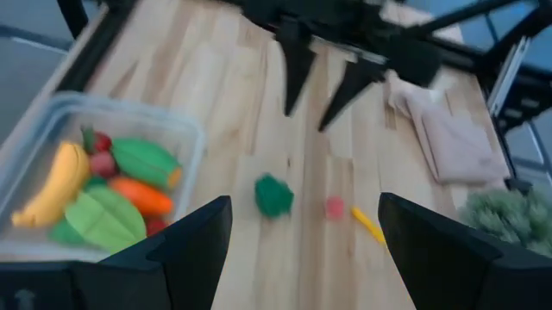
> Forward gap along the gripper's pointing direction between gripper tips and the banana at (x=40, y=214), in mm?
About 137 mm along the axis.
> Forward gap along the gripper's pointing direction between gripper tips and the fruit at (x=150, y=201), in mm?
About 174 mm along the axis.
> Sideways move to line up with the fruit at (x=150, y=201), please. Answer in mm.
From here, 151 mm to the left.
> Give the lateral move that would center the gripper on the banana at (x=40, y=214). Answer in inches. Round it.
It comes to 10 in to the left.
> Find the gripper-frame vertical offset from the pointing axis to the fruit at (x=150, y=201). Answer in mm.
Move the gripper 93 mm down.
